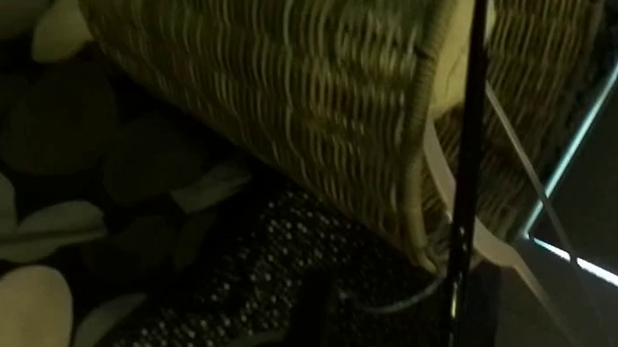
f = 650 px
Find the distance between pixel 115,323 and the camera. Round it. 22in
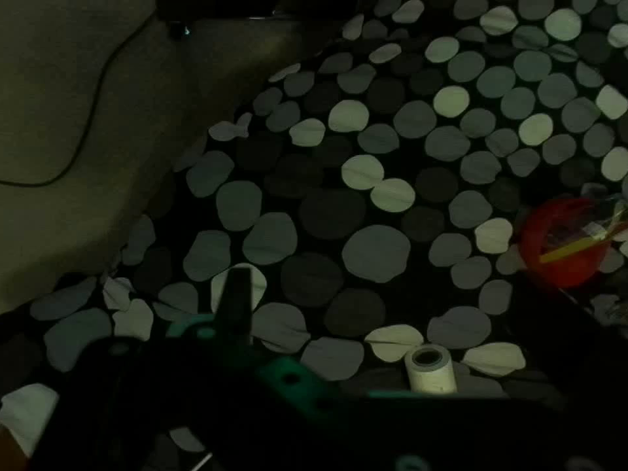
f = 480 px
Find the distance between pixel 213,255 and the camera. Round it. 27in
